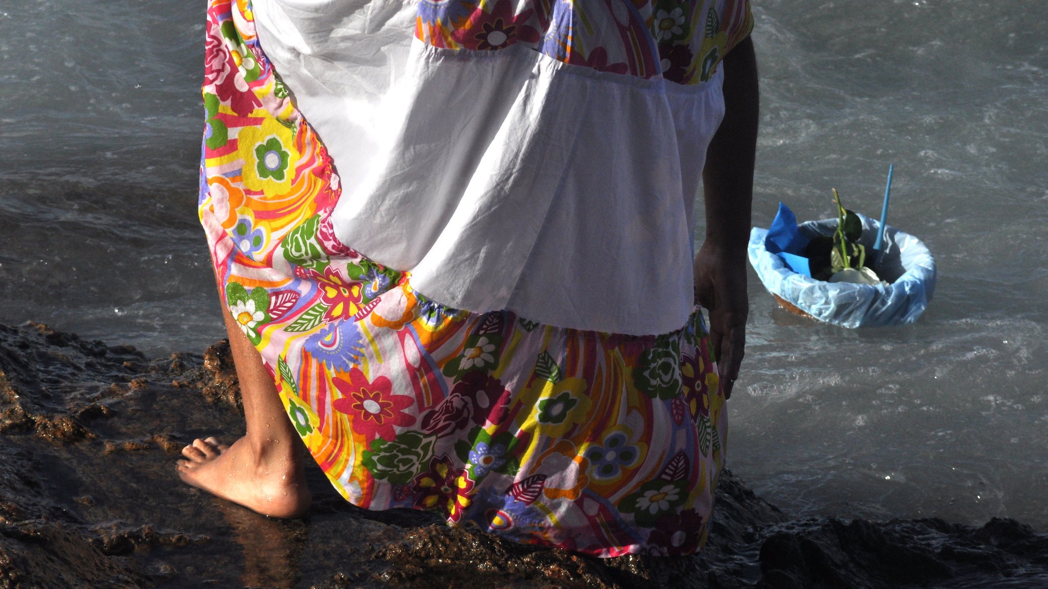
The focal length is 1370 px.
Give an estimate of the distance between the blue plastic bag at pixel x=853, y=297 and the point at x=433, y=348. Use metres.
around 1.83 metres
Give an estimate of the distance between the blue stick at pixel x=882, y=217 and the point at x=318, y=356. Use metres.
around 2.11 metres
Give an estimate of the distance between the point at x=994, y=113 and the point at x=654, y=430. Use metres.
around 3.38 metres
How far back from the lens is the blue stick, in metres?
around 2.95 metres
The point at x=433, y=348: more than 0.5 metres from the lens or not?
yep
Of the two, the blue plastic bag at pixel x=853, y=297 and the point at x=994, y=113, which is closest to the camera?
the blue plastic bag at pixel x=853, y=297
